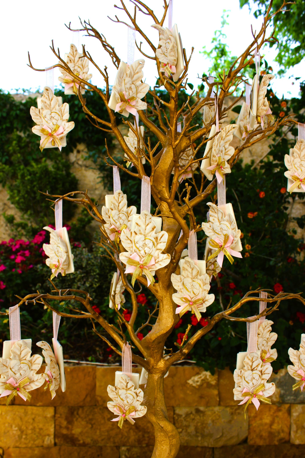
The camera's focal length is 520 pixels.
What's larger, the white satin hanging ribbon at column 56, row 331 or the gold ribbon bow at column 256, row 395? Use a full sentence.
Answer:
Setting the white satin hanging ribbon at column 56, row 331 against the gold ribbon bow at column 256, row 395, the bigger one is the white satin hanging ribbon.
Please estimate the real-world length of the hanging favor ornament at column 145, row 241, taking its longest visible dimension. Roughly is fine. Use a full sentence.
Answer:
The physical length of the hanging favor ornament at column 145, row 241 comes to roughly 5 in.
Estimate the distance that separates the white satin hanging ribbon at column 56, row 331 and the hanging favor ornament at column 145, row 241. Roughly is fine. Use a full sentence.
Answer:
The actual distance between the white satin hanging ribbon at column 56, row 331 and the hanging favor ornament at column 145, row 241 is close to 9 in.
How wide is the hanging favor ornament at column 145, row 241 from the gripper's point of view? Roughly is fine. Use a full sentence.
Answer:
In reality, the hanging favor ornament at column 145, row 241 is 2 in wide.
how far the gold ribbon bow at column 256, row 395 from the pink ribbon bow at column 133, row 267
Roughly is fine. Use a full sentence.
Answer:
The Euclidean distance from the gold ribbon bow at column 256, row 395 to the pink ribbon bow at column 133, row 267 measures 11 in.
